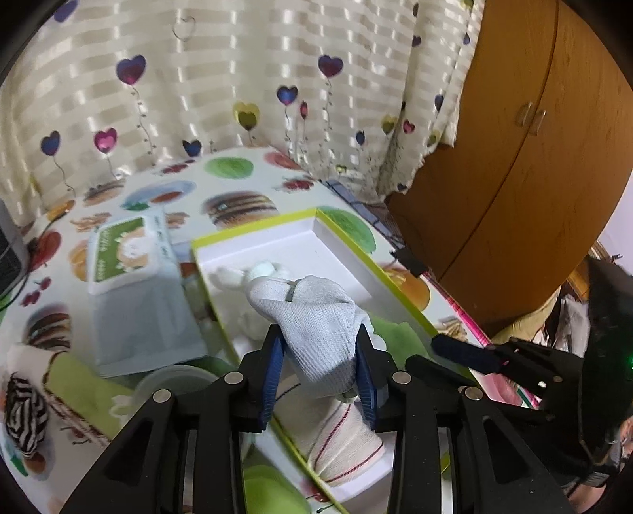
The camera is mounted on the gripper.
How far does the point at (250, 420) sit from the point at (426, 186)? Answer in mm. Approximately 987 mm
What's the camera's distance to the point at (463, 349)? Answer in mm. Approximately 150 mm
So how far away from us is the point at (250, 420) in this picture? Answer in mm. Approximately 63 mm
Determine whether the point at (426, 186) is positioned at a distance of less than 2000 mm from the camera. Yes
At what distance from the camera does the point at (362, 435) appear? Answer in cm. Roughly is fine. Approximately 12 cm
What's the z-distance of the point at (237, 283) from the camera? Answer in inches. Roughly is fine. Approximately 8 in
